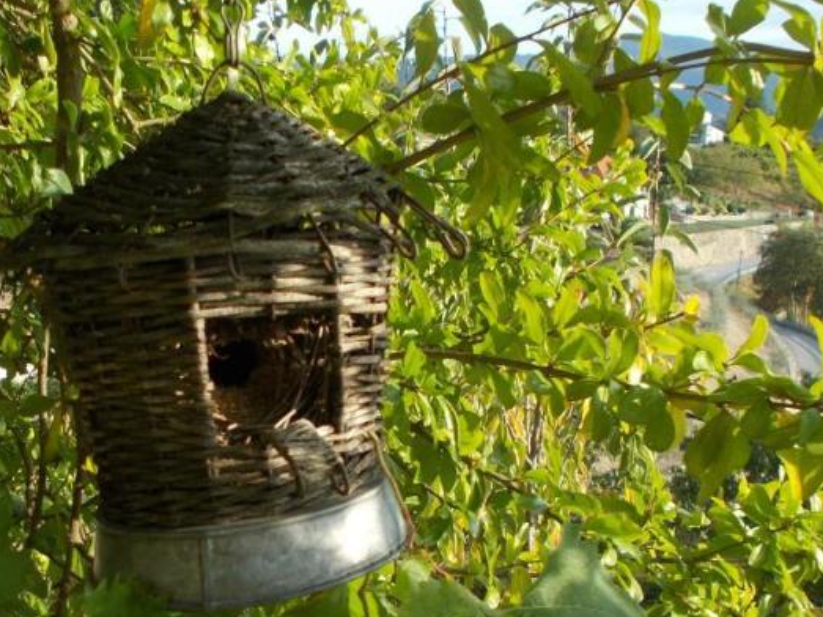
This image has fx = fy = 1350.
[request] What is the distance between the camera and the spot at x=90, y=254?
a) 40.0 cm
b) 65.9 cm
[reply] b
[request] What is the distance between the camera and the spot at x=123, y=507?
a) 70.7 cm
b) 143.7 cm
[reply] a
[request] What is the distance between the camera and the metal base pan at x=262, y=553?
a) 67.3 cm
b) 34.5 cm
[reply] a
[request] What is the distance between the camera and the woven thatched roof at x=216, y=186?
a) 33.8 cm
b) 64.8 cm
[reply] b
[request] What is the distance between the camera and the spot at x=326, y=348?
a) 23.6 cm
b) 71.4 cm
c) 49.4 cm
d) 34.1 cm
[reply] b
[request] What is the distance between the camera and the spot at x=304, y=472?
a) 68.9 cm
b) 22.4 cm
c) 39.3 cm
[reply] a
